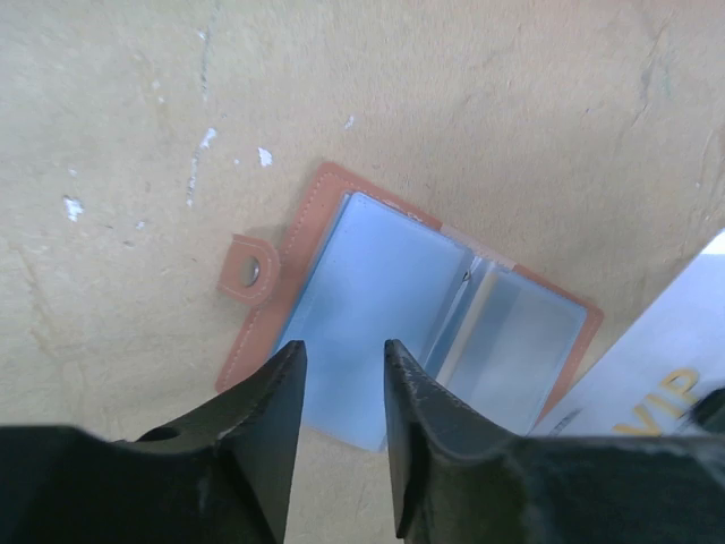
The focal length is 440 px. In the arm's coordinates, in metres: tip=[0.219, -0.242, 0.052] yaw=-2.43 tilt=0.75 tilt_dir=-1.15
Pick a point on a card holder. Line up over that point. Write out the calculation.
Card holder: at (368, 271)
Going straight down, the gripper lands at: (327, 329)
Error right in the picture: about 0.017 m
Error up in the picture: about 0.023 m
Picture right, in the arm's axes = (cos(yaw), sin(yaw)) = (cos(-2.43), sin(-2.43)) = (-0.757, -0.653)
Picture up, in the arm's axes = (-sin(yaw), cos(yaw)) = (0.653, -0.757)
Move = error right * picture right + error up * picture up = 0.017 * (-0.757, -0.653) + 0.023 * (0.653, -0.757) = (0.002, -0.029) m
New position = tip + move = (0.219, -0.242) + (0.002, -0.029) = (0.221, -0.271) m
Length of the move = sqrt(0.002^2 + (-0.029)^2) = 0.029 m
Already lined up (within 0.02 m)? 0.029 >= 0.02, so no
